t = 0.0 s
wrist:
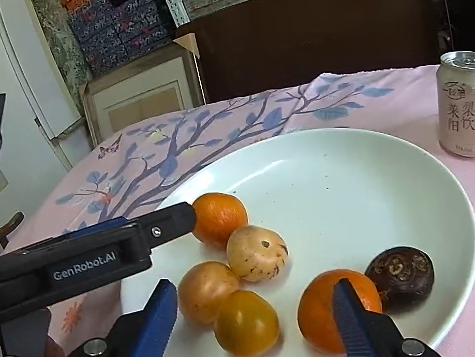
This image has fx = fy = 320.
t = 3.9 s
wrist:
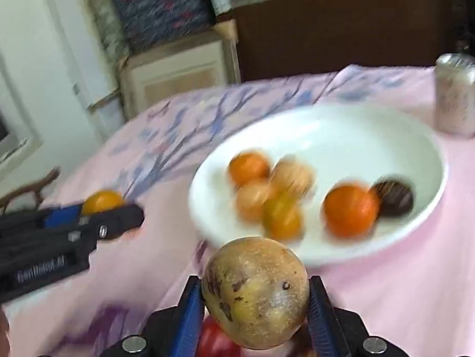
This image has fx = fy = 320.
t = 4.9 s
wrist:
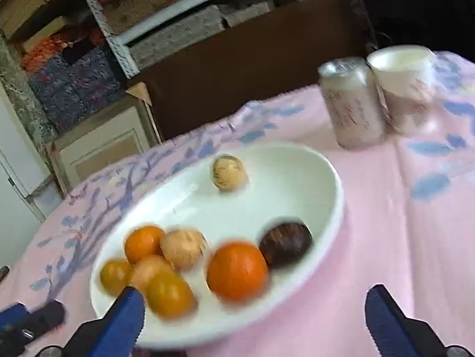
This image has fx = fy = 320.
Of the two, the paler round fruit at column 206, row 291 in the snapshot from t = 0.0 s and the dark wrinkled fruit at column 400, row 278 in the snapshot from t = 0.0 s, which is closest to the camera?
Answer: dark wrinkled fruit
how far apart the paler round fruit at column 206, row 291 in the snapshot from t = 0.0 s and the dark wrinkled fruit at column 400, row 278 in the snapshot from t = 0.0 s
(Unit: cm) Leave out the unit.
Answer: 11.6
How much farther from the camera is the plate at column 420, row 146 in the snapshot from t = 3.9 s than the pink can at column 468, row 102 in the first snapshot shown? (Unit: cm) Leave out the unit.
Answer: 8.0
